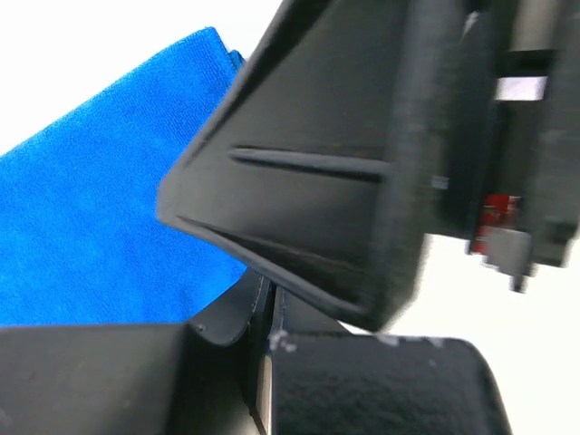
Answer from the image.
1. How far from the camera would you say point 567,344 is? Roughly is fine. Answer in a sentence.
The z-distance from the camera to point 567,344 is 201 mm.
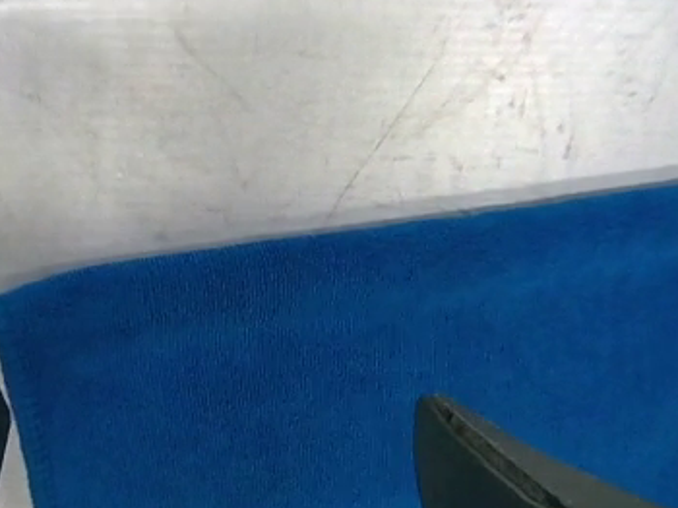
2. How far from the camera would you say point 582,132 is? Roughly is fine. Answer in a sentence.
The z-distance from the camera to point 582,132 is 246 mm.
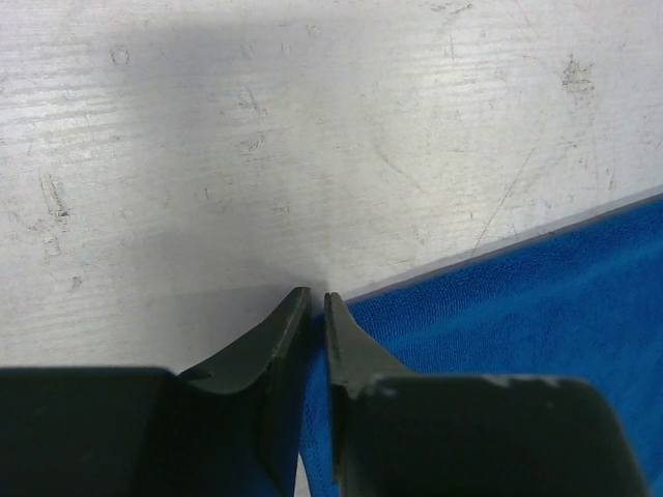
3. How far from the camera would you say point 613,144 is? Roughly is fine. Answer in a sentence.
The z-distance from the camera to point 613,144 is 184 mm.
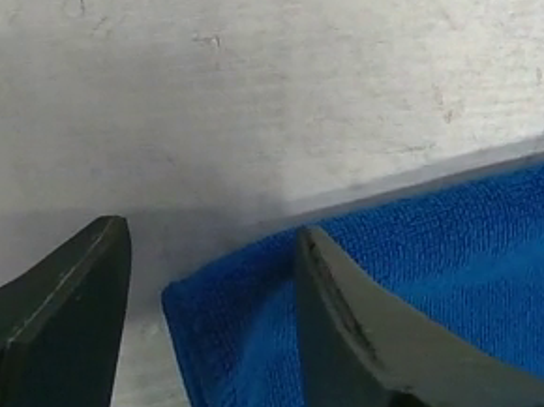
4. How far from the camera would you say point 169,304 is? Roughly is fine. Answer in a sentence.
The z-distance from the camera to point 169,304 is 156 mm.
